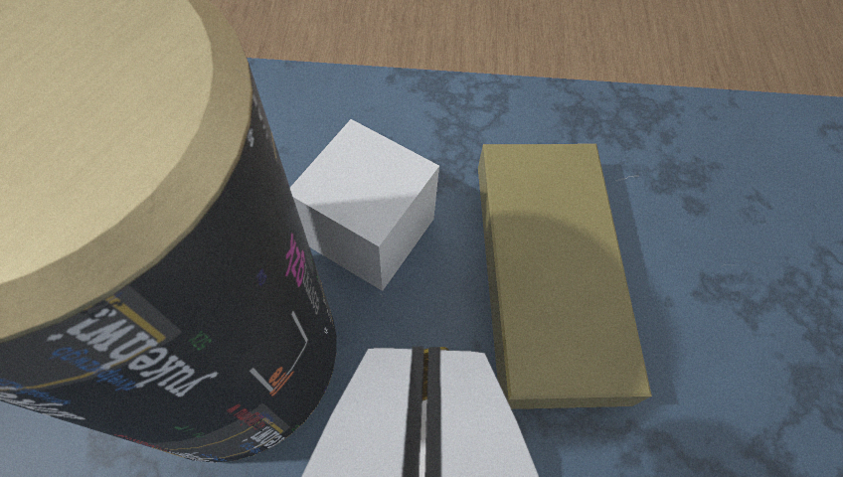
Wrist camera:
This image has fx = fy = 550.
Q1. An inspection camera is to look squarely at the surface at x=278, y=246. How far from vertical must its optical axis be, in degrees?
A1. 90

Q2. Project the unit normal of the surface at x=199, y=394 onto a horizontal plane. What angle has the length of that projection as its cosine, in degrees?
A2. 0

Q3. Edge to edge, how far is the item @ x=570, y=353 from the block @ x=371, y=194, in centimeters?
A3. 1.8

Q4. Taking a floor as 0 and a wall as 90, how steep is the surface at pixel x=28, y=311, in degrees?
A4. 45

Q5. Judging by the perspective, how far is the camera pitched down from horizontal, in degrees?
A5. 62

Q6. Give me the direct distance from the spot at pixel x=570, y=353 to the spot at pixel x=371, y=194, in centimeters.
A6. 7.7

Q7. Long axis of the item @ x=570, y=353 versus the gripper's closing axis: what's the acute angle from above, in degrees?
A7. 86

